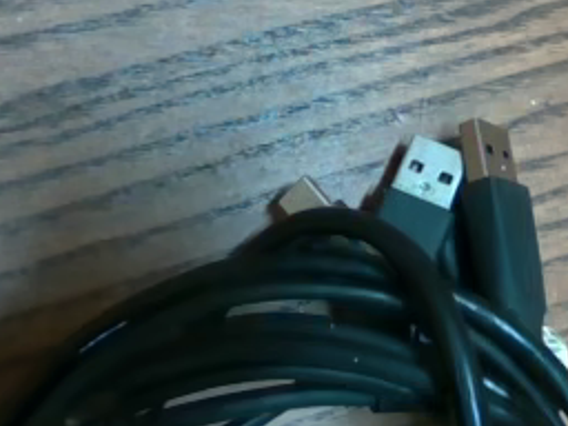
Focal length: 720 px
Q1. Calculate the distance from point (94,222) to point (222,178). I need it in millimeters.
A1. Around 24 mm

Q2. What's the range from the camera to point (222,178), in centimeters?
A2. Around 14.0 cm

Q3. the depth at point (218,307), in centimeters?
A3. Around 11.9 cm

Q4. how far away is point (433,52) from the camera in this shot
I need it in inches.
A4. Around 5.8 in

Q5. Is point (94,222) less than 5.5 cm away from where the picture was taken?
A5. No

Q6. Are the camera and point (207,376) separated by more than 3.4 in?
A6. Yes

